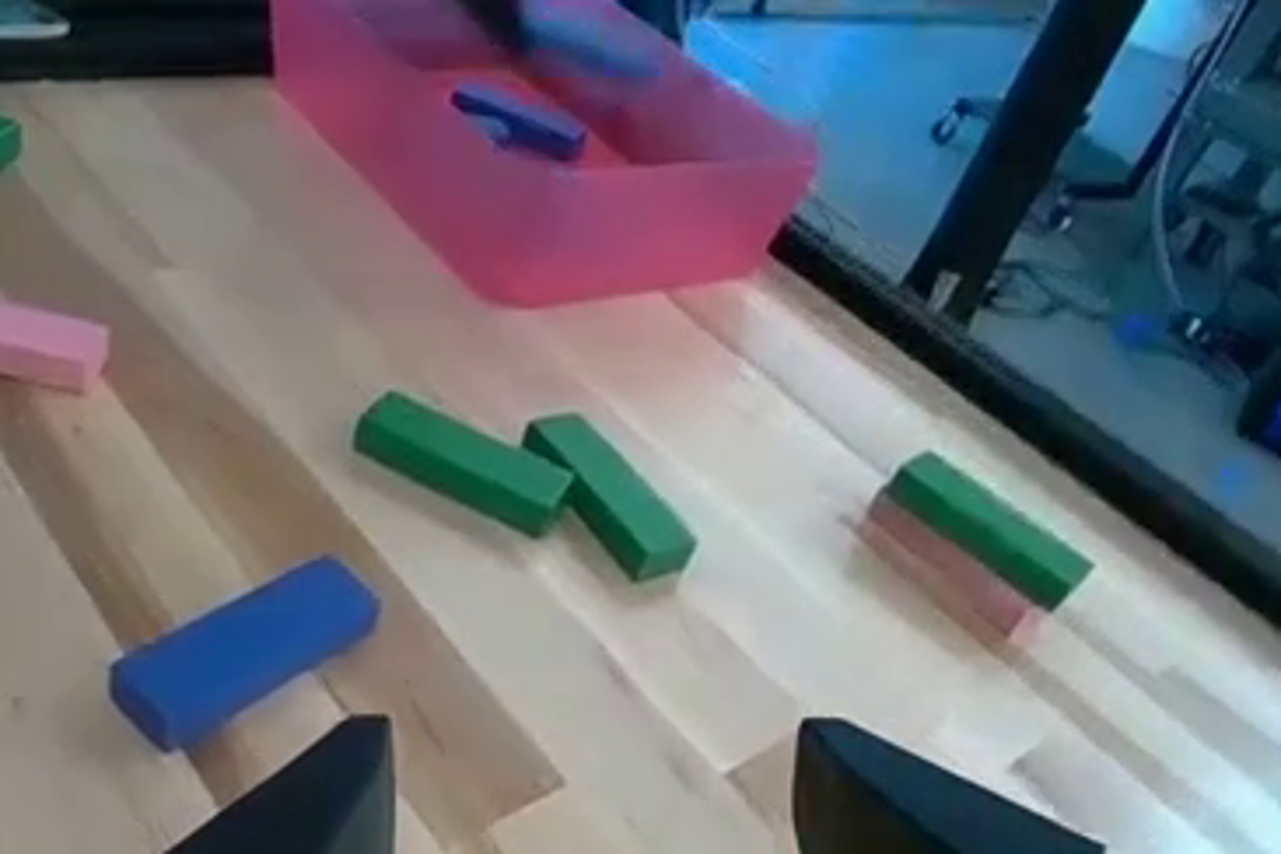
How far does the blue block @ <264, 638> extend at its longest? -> 74 mm.
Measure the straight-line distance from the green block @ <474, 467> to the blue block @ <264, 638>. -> 108 mm.
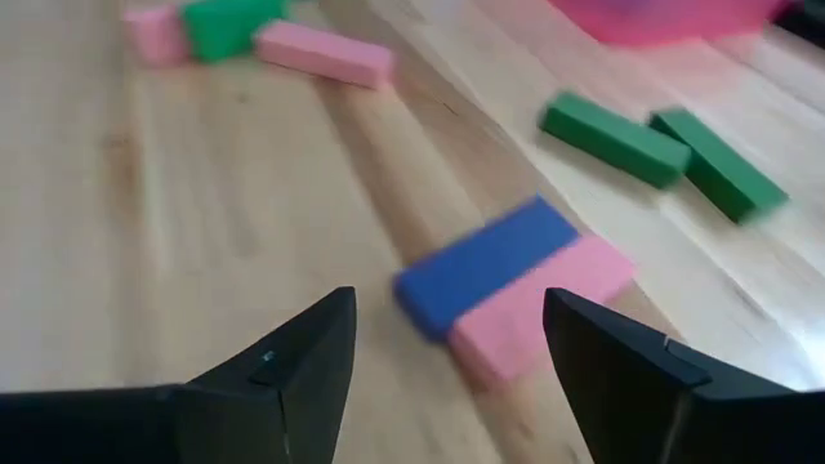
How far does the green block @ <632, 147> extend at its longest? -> 72 mm.
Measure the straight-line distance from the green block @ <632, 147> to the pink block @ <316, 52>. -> 175 mm.
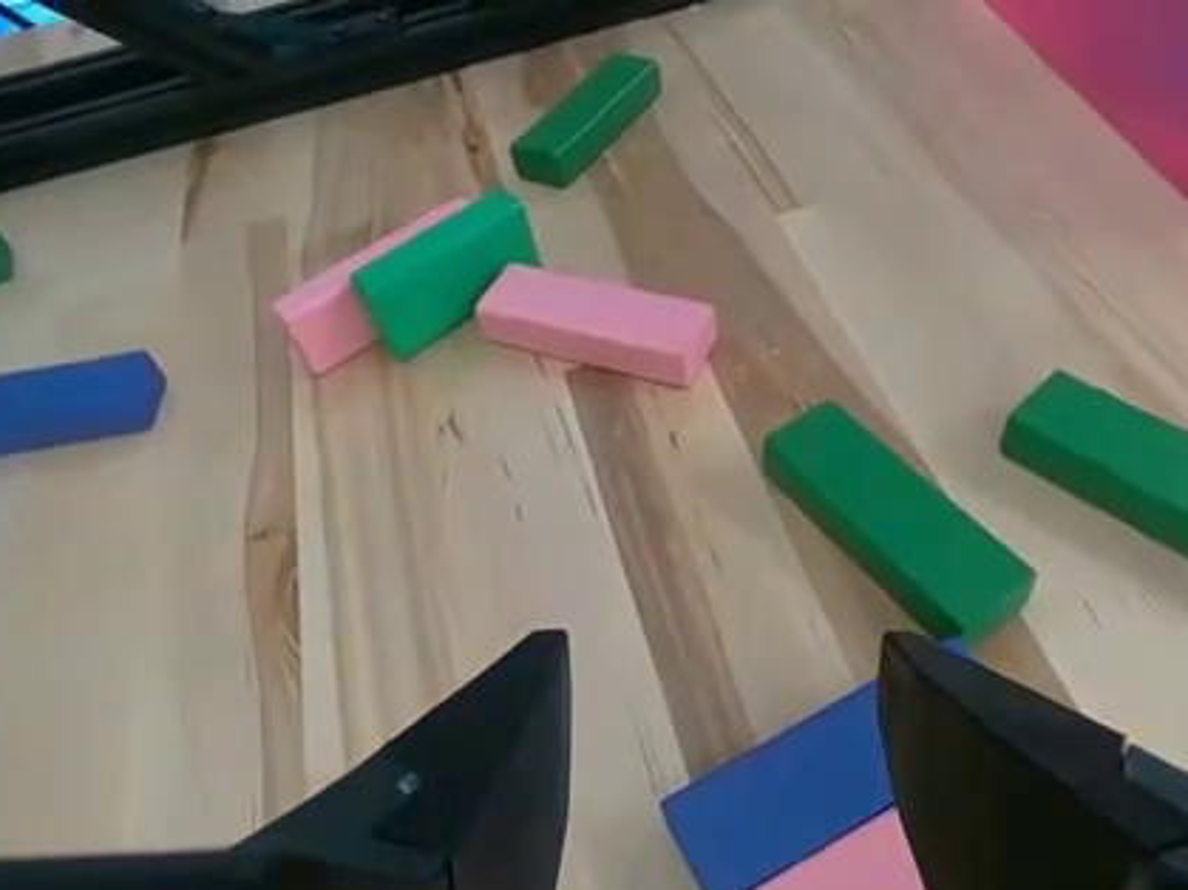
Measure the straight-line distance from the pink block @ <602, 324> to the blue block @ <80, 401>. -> 170 mm.
